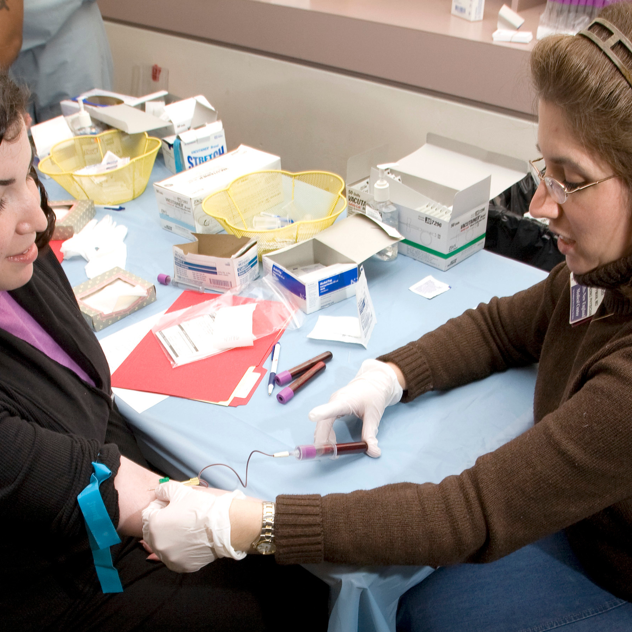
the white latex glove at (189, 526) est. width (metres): 0.09
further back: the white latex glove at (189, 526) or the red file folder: red file folder
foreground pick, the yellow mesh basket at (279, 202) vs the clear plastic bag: clear plastic bag
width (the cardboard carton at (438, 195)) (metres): 0.21
